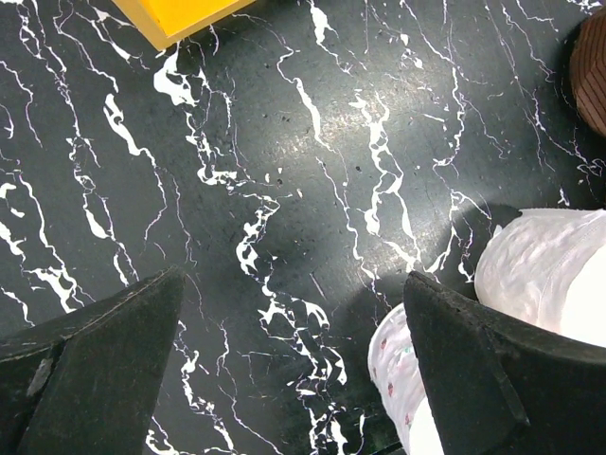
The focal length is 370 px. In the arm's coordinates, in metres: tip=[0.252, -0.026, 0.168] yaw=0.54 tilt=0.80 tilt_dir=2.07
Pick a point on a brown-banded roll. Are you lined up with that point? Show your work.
Brown-banded roll: at (588, 61)
Where the gripper would land if it went straight down: (286, 239)
Error right in the image ≈ 0.221 m
Error up in the image ≈ 0.136 m
Image right, in the arm's axes = (cos(yaw), sin(yaw)) = (cos(0.54), sin(0.54)) = (0.858, 0.514)
Image up, in the arm's axes = (-sin(yaw), cos(yaw)) = (-0.514, 0.858)
Move = error right × image right + error up × image up = 0.221 × (0.858, 0.514) + 0.136 × (-0.514, 0.858) = (0.120, 0.230) m
Target = tip + move = (0.252, -0.026) + (0.120, 0.230) = (0.372, 0.204) m
Length of the move = √(0.120² + 0.230²) = 0.259 m
Lined up (within 0.02 m)? 0.259 ≥ 0.02, so no
